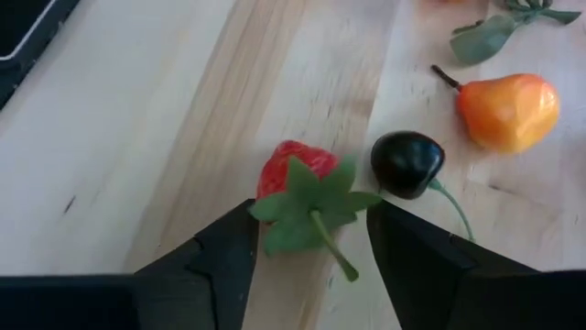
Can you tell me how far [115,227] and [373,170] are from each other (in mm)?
97

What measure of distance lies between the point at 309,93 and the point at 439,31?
0.077m

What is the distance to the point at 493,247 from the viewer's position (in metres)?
0.117

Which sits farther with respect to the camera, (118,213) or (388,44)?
(388,44)

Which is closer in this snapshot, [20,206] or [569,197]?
[20,206]

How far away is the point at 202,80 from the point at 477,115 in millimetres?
114

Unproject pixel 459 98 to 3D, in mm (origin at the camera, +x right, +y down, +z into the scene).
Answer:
(74, -29, 130)

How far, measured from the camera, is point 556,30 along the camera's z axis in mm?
154

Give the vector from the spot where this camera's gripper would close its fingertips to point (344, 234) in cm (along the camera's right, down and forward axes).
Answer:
(1.0, 0.8, 0.4)

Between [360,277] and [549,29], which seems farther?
[549,29]

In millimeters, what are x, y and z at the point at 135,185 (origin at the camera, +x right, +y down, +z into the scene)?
(-58, 8, 111)

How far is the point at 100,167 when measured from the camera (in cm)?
11.2

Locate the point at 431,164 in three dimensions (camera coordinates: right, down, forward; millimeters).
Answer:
(50, 0, 104)

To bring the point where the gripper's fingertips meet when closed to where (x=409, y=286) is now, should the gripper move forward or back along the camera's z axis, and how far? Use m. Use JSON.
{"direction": "back", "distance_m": 0.032}

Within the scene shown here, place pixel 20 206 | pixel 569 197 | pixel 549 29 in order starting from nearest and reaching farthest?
pixel 20 206 → pixel 569 197 → pixel 549 29

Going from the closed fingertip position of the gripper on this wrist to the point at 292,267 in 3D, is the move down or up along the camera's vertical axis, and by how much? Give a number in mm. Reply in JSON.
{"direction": "down", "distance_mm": 19}

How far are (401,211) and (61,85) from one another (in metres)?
0.139

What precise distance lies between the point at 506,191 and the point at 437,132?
0.038 m

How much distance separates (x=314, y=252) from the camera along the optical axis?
0.361 feet

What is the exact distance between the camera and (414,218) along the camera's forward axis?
0.085m

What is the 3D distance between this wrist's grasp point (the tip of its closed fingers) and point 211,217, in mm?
40

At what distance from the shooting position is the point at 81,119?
0.384ft

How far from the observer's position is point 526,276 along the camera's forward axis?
1.73 inches

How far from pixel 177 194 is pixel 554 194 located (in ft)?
0.513

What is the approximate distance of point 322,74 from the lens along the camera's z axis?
0.437 ft

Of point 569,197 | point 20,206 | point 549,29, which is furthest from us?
point 549,29

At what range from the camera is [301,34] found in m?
0.139
